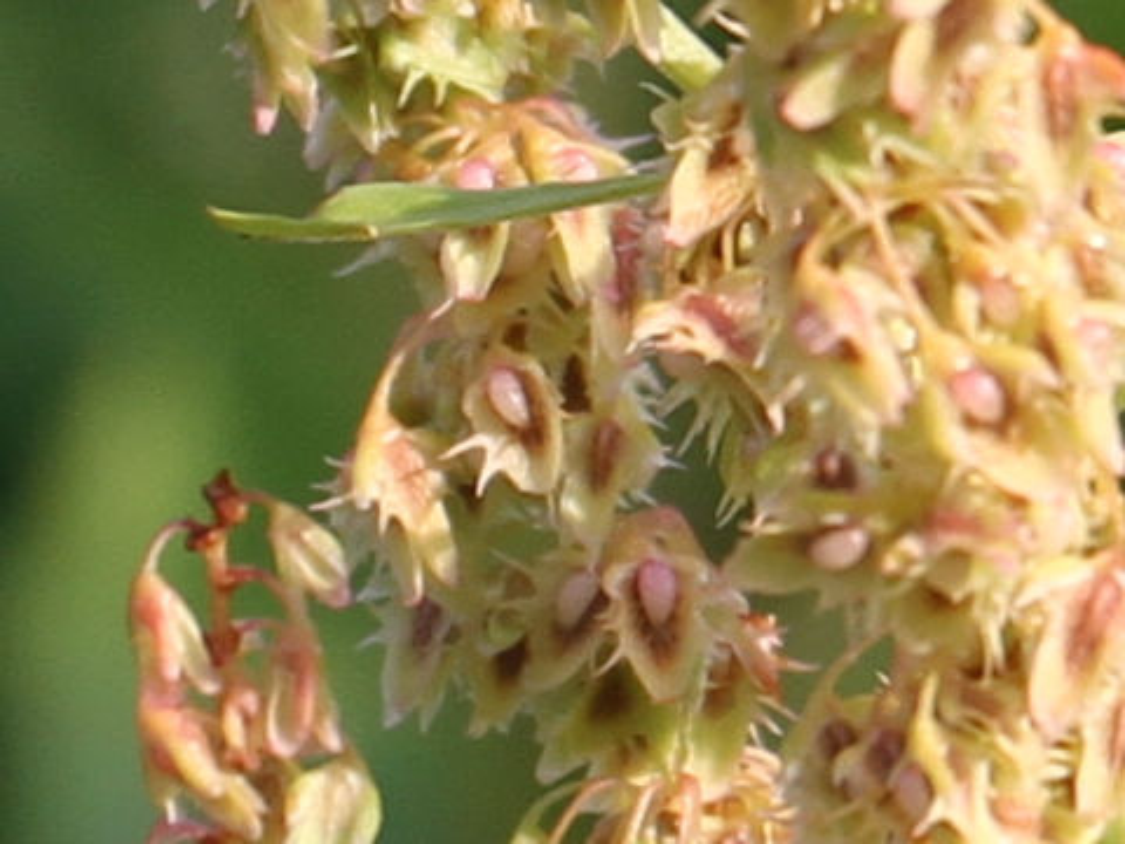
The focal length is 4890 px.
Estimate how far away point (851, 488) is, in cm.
12.1
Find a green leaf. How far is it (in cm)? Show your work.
Position in the image: (430, 207)
Edge pixels: (223, 226), (659, 184)
Span in pixels = √((659 − 223)² + (226 − 184)²) = 438 px
Physical span ≈ 1.2 cm
Distance = focal length × physical span / span in pixels = 4890 × 1.2 / 438 = 13.4 cm
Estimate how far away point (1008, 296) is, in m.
0.119
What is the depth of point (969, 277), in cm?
11.9
